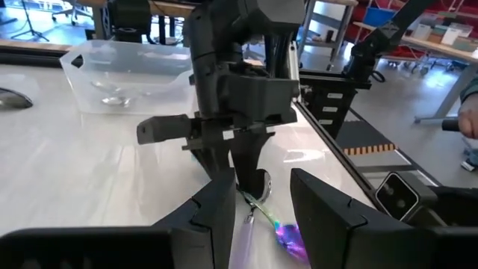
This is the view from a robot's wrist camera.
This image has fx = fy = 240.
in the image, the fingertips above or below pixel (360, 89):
below
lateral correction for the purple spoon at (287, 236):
right by 4 centimetres
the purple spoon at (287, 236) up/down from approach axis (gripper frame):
down by 13 centimetres
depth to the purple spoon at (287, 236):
25 centimetres
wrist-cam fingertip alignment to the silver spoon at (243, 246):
left by 1 centimetre, then down by 13 centimetres
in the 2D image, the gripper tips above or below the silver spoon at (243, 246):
above
